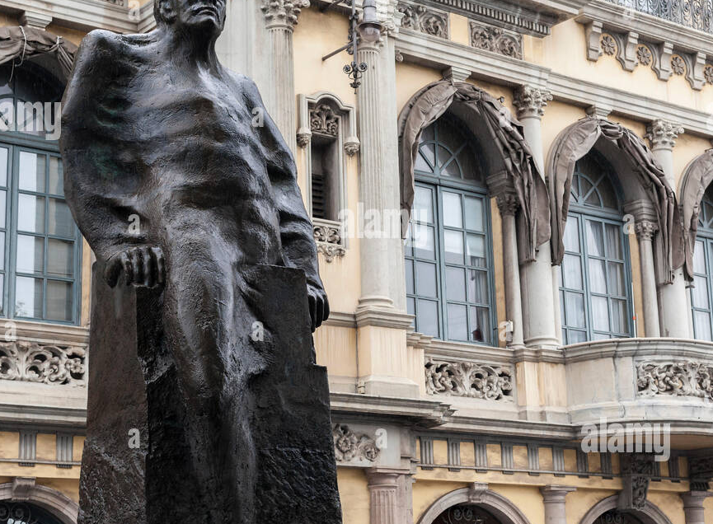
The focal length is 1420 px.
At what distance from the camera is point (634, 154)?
17629 millimetres

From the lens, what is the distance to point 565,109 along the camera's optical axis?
57.0ft

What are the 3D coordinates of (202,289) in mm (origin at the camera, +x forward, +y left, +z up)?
(4799, 520, -93)

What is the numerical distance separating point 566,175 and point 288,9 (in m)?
4.38

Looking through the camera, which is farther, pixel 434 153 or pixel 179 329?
pixel 434 153

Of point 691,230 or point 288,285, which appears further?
point 691,230

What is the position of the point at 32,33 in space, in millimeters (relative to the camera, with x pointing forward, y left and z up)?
(13977, 3178, 2245)

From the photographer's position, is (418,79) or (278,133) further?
(418,79)

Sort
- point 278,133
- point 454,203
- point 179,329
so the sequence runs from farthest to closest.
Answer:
point 454,203
point 278,133
point 179,329

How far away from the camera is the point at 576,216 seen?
17.5m

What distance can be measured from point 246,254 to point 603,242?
43.0 ft

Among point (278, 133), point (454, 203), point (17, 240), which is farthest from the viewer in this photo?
point (454, 203)

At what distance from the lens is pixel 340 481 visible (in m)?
13.5

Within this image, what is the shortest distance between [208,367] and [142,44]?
58.6 inches

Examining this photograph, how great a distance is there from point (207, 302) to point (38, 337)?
8622 mm

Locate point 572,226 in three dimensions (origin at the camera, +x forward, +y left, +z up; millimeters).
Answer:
(17408, -2658, 441)

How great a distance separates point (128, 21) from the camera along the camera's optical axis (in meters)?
14.7

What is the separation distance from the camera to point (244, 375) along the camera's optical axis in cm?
486

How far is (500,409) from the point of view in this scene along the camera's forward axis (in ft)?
51.3

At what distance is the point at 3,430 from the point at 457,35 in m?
7.04

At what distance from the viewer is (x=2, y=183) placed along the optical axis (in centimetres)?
1391

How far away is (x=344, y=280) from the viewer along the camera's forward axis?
14.0m

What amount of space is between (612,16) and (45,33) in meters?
7.36
